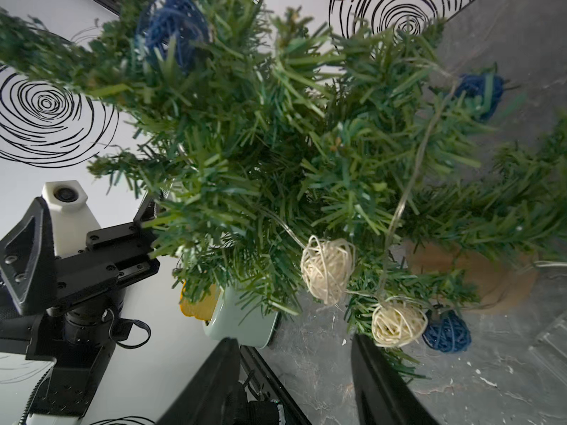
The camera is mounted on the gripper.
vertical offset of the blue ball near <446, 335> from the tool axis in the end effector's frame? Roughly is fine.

5 centimetres down.

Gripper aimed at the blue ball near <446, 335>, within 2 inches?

No.

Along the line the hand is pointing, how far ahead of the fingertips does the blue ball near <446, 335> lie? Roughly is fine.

About 4 centimetres.

